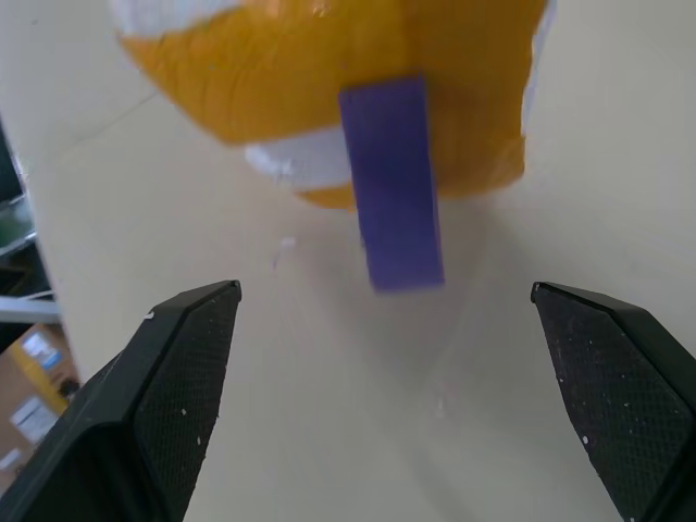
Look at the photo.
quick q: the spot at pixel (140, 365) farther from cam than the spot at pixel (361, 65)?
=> No
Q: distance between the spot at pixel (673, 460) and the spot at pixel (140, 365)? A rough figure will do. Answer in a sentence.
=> The distance is about 3 inches.
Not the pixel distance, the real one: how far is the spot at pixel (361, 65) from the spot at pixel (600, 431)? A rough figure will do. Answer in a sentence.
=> It comes to 3 inches.
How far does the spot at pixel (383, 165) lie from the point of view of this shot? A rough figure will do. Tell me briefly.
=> Maybe 4 inches.
